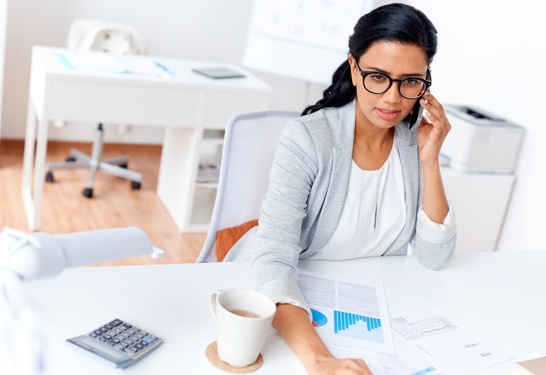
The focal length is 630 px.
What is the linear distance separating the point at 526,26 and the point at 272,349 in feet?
7.02

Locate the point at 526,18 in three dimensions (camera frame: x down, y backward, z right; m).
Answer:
(-0.70, -2.62, 1.06)

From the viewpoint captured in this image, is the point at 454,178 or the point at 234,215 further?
the point at 454,178

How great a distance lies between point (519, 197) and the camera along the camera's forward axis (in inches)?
105

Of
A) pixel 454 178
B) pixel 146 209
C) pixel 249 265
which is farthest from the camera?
pixel 146 209

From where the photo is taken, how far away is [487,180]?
2.60 metres

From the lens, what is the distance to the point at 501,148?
2.60 metres

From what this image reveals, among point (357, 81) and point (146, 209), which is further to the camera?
point (146, 209)

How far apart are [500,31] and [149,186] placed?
6.82 feet

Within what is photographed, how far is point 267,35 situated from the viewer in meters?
3.69

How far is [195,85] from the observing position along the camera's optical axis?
115 inches

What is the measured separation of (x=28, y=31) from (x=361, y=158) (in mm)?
3046

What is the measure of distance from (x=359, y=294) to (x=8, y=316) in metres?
0.73

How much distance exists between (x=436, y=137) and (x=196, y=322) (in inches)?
30.3

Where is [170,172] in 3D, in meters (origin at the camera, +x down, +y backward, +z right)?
(-0.08, -3.41, -0.56)

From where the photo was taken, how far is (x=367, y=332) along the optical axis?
108cm

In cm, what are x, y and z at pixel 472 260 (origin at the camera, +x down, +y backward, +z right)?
(17, -149, 47)

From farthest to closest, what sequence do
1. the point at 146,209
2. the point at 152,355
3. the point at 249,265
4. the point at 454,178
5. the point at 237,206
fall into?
the point at 146,209, the point at 454,178, the point at 237,206, the point at 249,265, the point at 152,355

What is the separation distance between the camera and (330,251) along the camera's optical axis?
1413mm

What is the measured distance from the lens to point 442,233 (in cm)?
140

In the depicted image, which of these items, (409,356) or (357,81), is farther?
(357,81)

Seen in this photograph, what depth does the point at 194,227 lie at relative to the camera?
3164mm

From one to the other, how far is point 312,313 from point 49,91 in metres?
1.98
